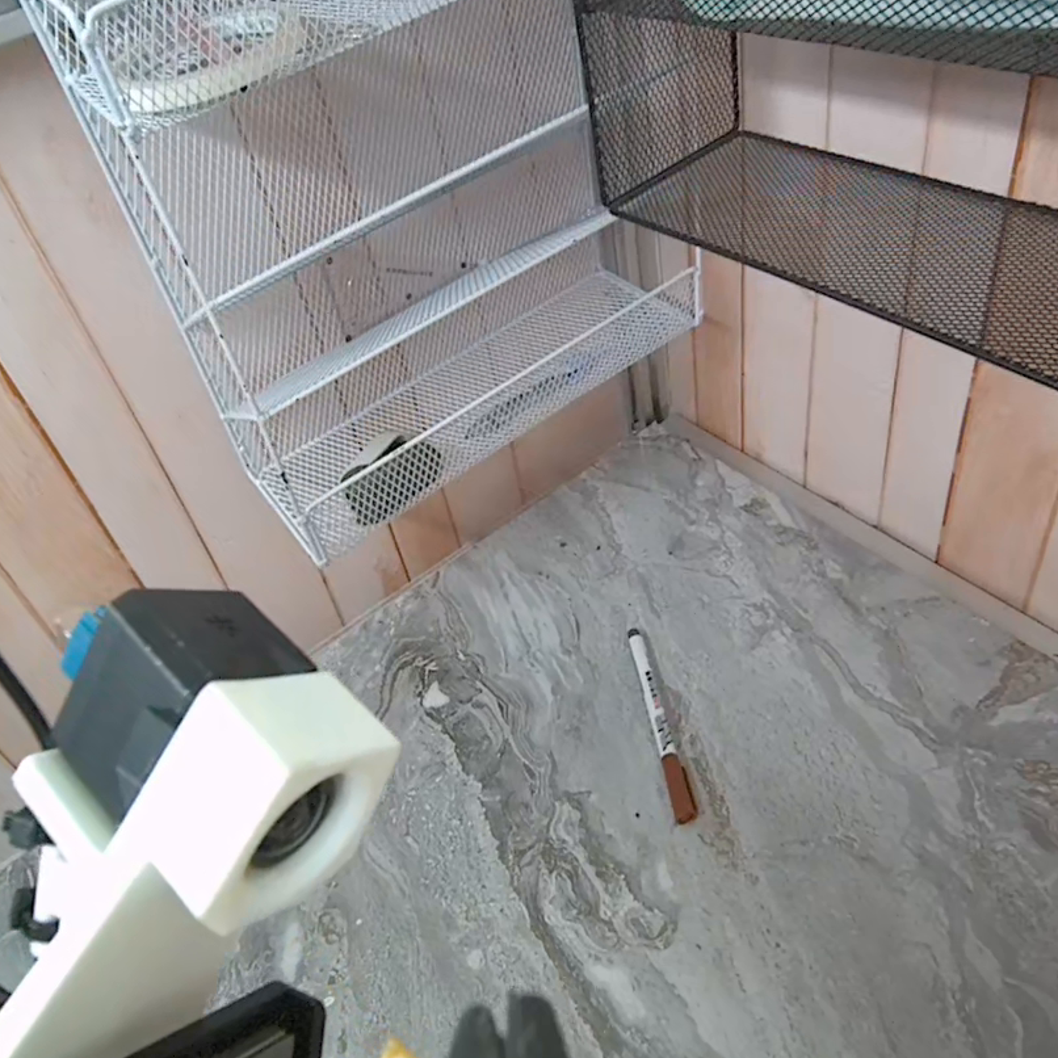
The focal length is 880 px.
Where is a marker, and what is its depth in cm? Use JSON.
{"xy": [672, 768], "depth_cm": 54.9}
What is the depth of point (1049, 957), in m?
0.436
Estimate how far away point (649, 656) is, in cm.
61.9
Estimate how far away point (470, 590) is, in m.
0.703
